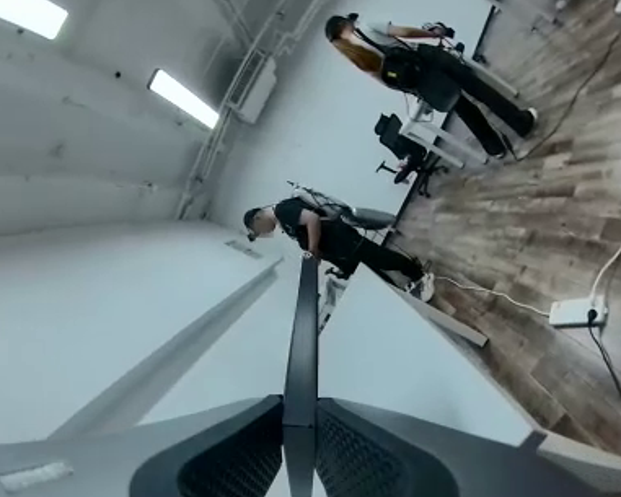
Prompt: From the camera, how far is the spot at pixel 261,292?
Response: approx. 2.90 meters

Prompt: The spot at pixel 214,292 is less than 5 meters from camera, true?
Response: yep

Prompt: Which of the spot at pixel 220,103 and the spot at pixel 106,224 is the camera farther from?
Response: the spot at pixel 220,103

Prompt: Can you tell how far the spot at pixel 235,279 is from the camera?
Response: approx. 2.65 meters

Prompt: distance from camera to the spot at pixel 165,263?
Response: approx. 2.19 meters

